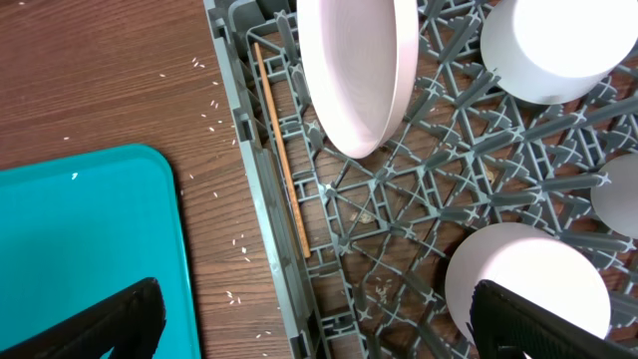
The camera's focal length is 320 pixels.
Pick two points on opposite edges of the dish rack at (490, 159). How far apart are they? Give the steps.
Real size ≈ 27.8 cm
Edge pixels: (248, 179), (604, 179)
Apparent size = 604 - 248 = 356 px
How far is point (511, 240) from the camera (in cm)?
25.2
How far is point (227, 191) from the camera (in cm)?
36.8
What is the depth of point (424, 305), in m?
0.334
